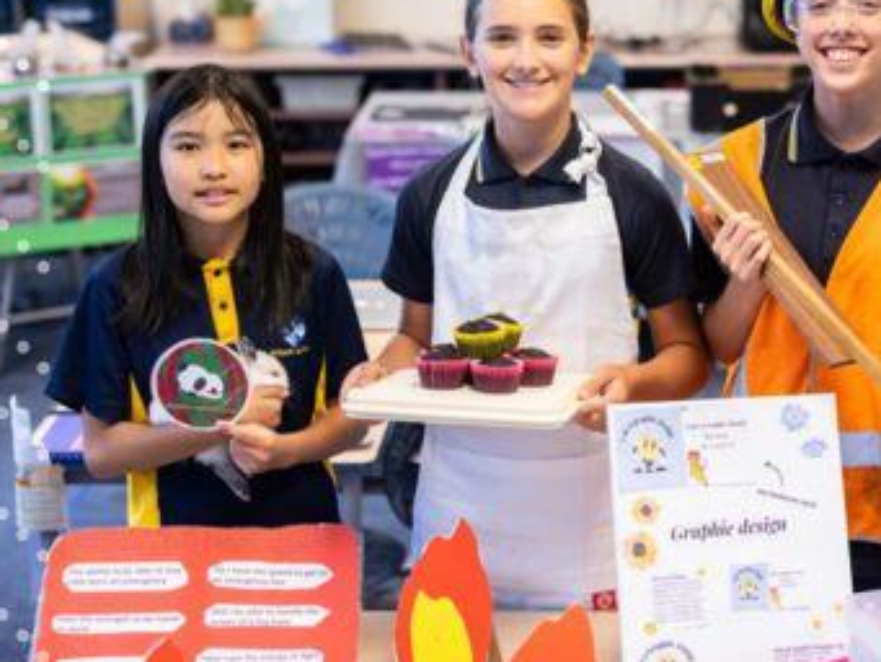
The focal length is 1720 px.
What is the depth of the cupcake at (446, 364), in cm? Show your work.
Edge pixels: (417, 366), (469, 366)
Real span ≈ 5.7 cm
Span in pixels = 469 - 417 = 52 px
Depth = focal length · real span / span in pixels = 1720 · 5.7 / 52 = 188.5 cm
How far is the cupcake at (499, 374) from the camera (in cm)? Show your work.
Edge pixels: (470, 374), (522, 374)
Real span ≈ 5.7 cm
Span in pixels = 522 - 470 = 52 px
Depth = focal length · real span / span in pixels = 1720 · 5.7 / 52 = 188.5 cm
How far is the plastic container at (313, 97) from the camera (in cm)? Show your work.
Edge pixels: (275, 83), (363, 83)
Real span ≈ 33.2 cm
Span in pixels = 363 - 275 = 88 px
Depth = focal length · real span / span in pixels = 1720 · 33.2 / 88 = 648.9 cm
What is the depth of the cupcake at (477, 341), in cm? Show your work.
Edge pixels: (453, 336), (506, 336)
Real span ≈ 5.8 cm
Span in pixels = 506 - 453 = 53 px
Depth = focal length · real span / span in pixels = 1720 · 5.8 / 53 = 188.2 cm
